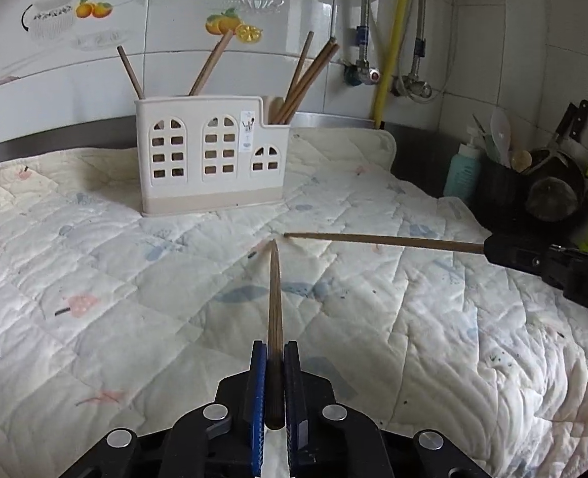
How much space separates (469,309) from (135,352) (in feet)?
0.903

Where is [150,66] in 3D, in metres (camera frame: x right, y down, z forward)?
(-0.229, -0.292, 0.418)

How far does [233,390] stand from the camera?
85mm

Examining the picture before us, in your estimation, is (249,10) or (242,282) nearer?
(242,282)

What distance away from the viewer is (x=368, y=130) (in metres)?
0.587

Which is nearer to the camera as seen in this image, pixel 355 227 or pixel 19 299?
pixel 19 299

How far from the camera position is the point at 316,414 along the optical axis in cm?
7.1

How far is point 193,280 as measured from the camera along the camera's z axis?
248 mm

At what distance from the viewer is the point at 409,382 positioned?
174mm

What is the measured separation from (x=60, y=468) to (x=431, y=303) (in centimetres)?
29.5

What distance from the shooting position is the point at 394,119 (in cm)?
63.1

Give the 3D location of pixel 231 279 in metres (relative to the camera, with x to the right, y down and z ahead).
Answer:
(-0.052, 0.033, 0.255)

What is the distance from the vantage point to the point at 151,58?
412mm

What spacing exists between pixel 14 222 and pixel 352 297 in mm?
457

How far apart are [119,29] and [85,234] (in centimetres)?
35.0

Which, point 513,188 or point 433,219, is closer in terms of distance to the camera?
point 433,219

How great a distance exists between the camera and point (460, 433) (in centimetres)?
13.8

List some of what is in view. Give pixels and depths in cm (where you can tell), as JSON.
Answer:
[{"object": "white quilted cloth", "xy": [121, 309], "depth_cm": 20.4}, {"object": "white utensil holder", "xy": [212, 167], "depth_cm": 35.9}, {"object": "teal bottle", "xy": [466, 169], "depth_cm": 53.8}, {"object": "dark utensil pot", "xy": [501, 181], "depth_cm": 47.3}, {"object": "wooden chopstick", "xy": [273, 293]}]
